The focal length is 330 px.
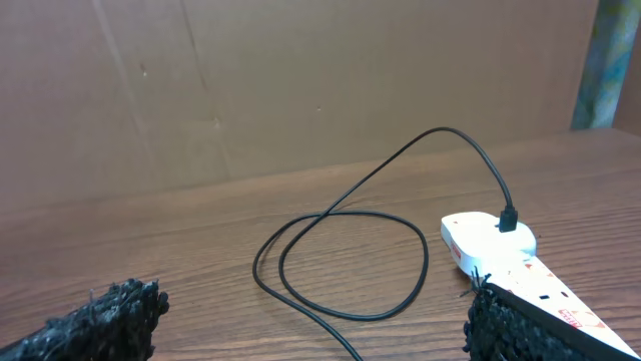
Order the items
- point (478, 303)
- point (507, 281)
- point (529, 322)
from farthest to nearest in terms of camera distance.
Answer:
point (507, 281), point (478, 303), point (529, 322)

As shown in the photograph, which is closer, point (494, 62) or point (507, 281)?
point (507, 281)

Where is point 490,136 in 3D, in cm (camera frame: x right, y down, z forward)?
(33.0, -8.1, 61.7)

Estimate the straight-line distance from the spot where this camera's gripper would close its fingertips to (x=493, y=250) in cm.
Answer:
25.5

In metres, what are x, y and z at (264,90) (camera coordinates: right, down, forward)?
(-0.094, -0.158, 0.580)

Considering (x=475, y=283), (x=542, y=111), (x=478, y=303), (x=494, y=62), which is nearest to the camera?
(x=478, y=303)

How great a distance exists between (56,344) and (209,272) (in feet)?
1.23

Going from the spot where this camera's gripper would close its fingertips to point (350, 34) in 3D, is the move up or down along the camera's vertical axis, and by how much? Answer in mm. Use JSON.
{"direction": "up", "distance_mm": 276}

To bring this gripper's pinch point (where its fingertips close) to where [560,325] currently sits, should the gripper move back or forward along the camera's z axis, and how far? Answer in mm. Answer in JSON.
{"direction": "back", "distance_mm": 27}

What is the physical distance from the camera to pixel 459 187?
497 millimetres

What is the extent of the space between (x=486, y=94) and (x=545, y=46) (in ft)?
0.38

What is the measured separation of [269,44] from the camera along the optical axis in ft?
1.79

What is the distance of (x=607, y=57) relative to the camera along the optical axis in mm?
554

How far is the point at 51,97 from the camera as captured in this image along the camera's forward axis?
1.918 feet

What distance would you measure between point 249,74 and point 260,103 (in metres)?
0.05

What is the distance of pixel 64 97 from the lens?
1.918 feet

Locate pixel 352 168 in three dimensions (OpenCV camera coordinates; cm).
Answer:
(6.5, -1.9, 61.6)

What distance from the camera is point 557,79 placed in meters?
0.57

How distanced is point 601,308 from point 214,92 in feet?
1.93

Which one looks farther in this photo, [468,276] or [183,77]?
[183,77]

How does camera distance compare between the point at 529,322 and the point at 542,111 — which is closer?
the point at 529,322

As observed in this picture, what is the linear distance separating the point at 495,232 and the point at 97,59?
2.149 feet

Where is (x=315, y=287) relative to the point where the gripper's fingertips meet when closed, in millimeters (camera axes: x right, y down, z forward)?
(-2, 85, 265)

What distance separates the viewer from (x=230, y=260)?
428mm

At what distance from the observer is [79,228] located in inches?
23.09

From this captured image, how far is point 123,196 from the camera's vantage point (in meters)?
0.68

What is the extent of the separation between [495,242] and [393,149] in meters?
0.35
